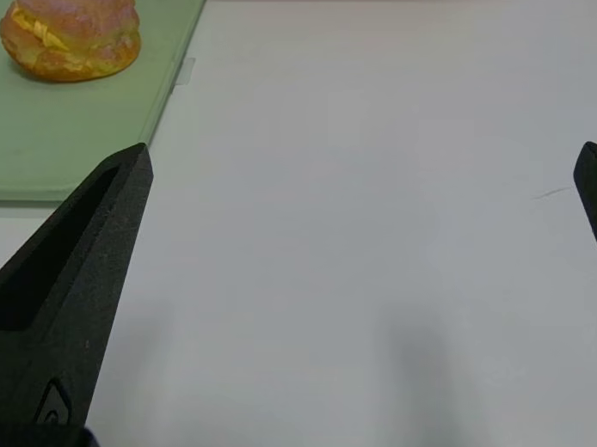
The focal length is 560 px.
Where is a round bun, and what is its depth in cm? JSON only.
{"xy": [70, 33], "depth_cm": 31.5}
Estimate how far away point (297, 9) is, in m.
0.41
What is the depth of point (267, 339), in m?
0.21
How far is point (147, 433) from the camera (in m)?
0.18
